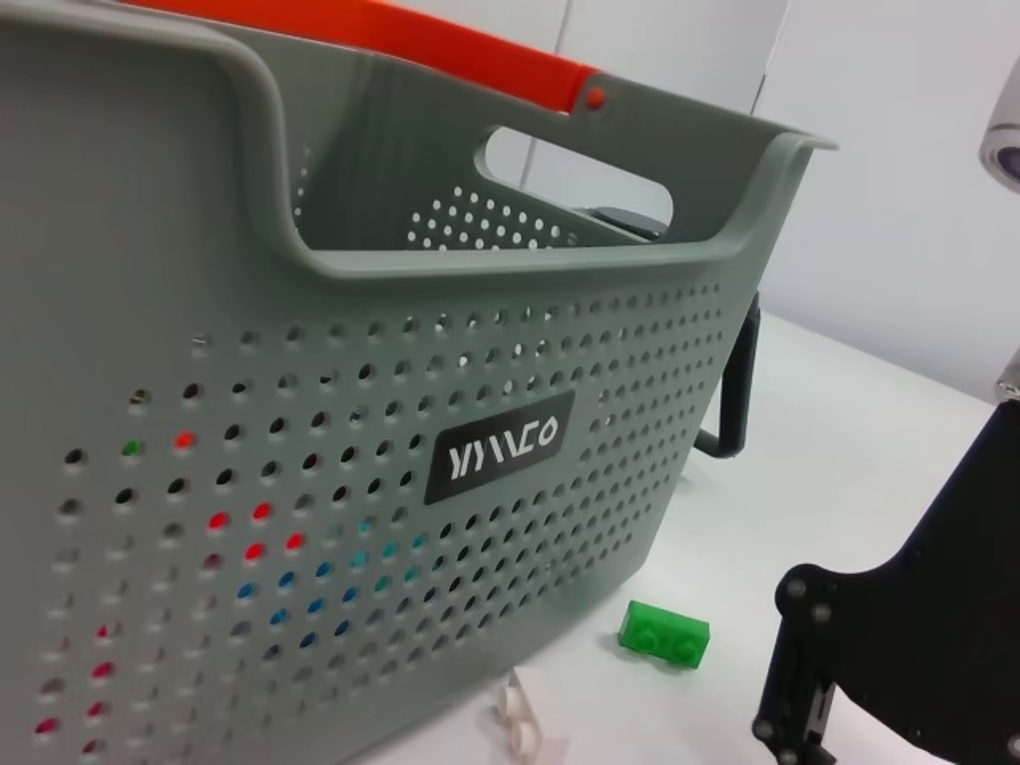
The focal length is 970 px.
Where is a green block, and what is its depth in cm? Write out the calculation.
Position in the image: (654, 630)
Opposite edges: (624, 622), (704, 647)
Size in pixels = √((704 - 624)² + (647 - 622)²) = 84 px
Physical size ≈ 3.1 cm
Depth = focal length · physical size / size in pixels = 970 · 3.1 / 84 = 35.8 cm
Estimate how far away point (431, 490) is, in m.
0.24
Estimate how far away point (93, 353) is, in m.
0.16
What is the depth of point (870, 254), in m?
0.92
